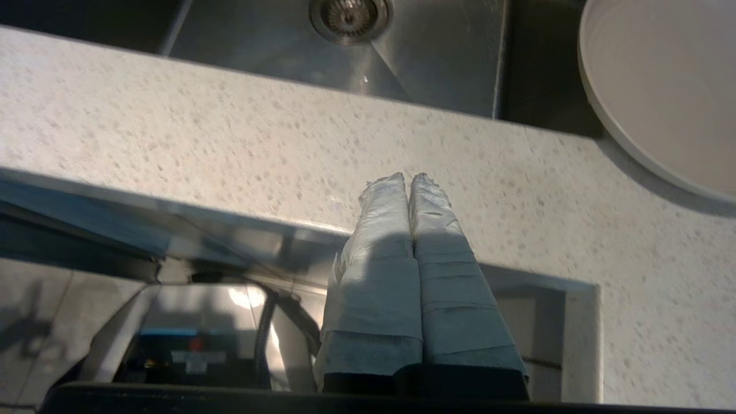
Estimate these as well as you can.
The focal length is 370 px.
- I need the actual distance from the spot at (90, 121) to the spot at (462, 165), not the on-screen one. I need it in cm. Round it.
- around 25 cm
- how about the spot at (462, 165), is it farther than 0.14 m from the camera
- yes
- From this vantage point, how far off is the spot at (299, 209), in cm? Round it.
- around 23 cm
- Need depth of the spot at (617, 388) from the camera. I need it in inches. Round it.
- around 8 in
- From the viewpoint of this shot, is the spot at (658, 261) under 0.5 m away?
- yes
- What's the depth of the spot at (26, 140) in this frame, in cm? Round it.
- around 23 cm
